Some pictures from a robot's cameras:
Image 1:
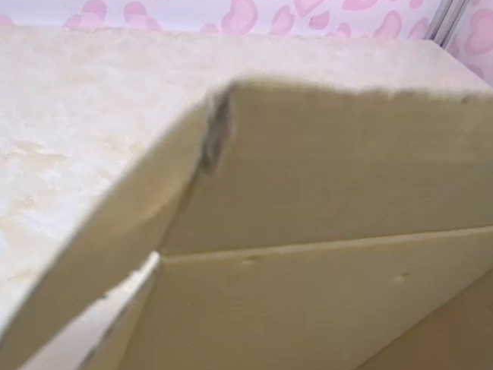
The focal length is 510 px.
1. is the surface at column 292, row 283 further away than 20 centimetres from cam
No.
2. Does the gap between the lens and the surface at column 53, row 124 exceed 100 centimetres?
No.
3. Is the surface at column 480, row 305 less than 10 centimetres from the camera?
No.
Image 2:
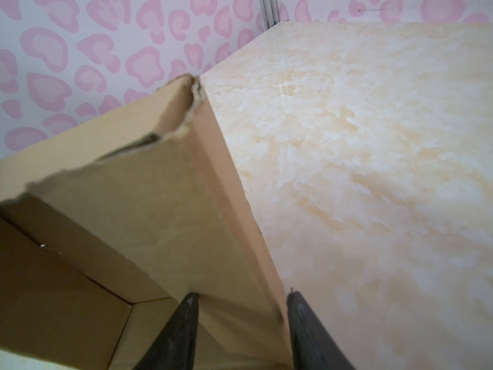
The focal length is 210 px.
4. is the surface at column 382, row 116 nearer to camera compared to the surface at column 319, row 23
Yes.
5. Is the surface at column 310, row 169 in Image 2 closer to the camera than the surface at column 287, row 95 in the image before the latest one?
No.
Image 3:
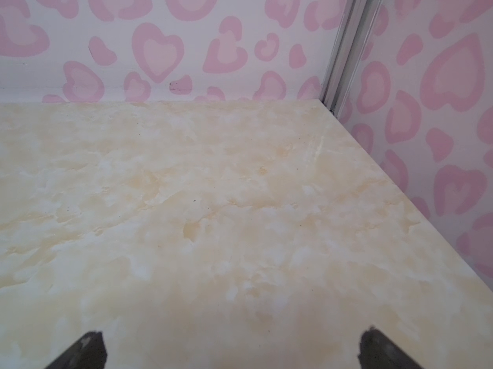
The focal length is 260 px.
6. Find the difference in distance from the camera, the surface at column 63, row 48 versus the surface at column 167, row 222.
Around 12.0 centimetres.
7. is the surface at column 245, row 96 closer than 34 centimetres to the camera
No.
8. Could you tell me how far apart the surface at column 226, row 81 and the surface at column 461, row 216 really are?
Around 36.5 centimetres.
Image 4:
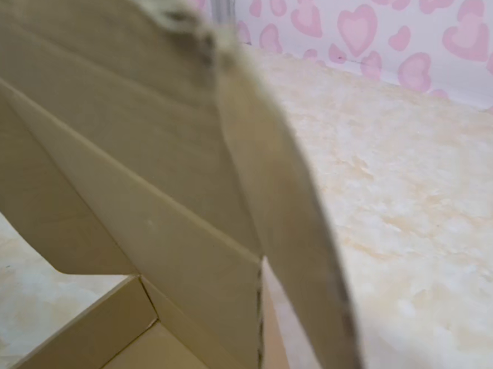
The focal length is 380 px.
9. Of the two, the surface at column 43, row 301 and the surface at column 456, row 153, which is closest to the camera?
The surface at column 43, row 301.
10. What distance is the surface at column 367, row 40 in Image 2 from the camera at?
Around 35.7 centimetres.
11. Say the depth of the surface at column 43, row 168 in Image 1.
Around 44.4 centimetres.
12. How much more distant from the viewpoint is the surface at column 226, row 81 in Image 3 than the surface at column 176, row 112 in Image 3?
Around 6.3 centimetres.
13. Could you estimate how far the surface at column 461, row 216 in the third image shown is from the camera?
Around 31.5 centimetres.
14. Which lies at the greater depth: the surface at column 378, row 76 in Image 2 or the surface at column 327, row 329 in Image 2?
The surface at column 378, row 76 in Image 2.
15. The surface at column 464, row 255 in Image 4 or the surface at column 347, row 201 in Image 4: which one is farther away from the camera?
The surface at column 347, row 201 in Image 4.
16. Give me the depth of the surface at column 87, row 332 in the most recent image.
Around 25.2 centimetres.
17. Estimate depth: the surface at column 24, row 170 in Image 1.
Around 43.6 centimetres.
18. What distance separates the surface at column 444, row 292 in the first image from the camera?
Around 20.3 centimetres.
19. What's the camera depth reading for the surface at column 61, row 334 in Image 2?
Around 13.8 centimetres.
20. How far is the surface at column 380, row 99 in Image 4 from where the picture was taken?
Around 59.8 centimetres.
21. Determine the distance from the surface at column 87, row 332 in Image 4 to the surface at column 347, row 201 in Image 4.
Around 28.6 centimetres.
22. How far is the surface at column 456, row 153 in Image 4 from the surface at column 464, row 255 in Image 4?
Around 17.5 centimetres.
